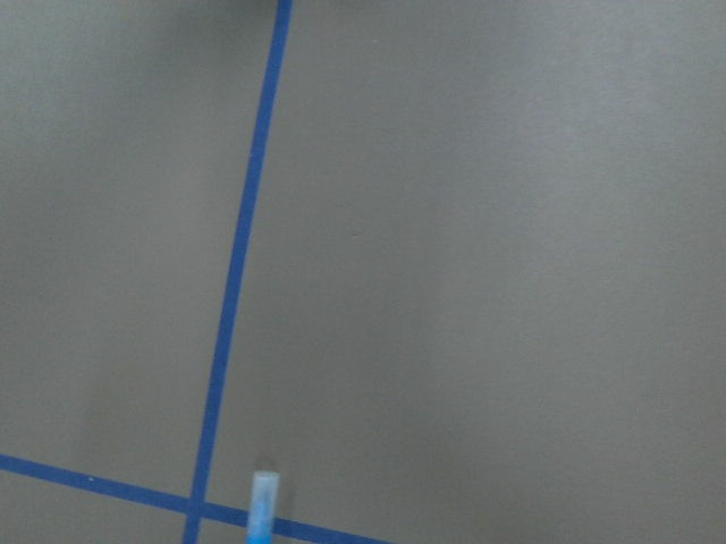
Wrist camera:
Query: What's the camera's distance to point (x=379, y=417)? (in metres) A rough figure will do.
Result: 0.32
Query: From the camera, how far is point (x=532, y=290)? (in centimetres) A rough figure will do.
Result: 32
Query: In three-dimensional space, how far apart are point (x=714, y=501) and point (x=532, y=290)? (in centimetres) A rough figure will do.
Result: 15
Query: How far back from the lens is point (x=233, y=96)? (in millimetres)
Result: 356
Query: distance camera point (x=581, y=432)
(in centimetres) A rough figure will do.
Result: 31
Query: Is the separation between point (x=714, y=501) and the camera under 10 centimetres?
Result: no
